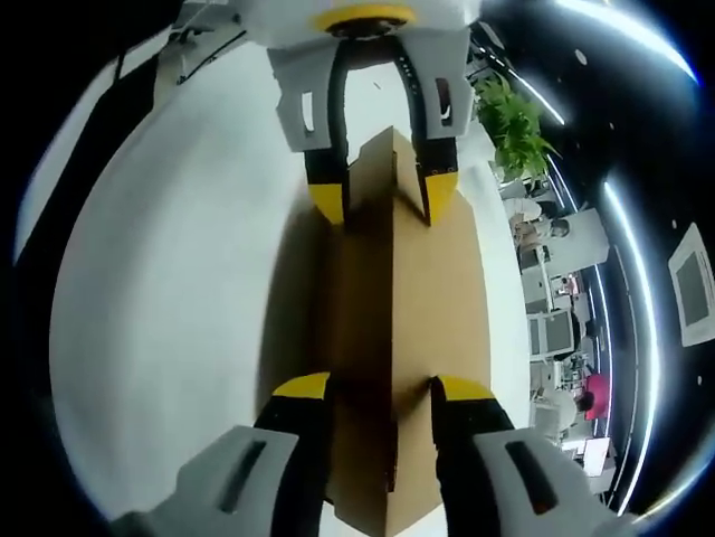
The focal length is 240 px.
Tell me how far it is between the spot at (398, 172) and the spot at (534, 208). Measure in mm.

roughly 2418 millimetres

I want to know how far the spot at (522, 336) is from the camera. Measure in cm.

I'd estimate 71.3 centimetres.

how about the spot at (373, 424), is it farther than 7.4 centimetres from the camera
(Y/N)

Y

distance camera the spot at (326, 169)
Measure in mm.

132 millimetres, roughly.

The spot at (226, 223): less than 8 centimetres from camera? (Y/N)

N

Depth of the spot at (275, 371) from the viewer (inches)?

It's 6.1 inches away.

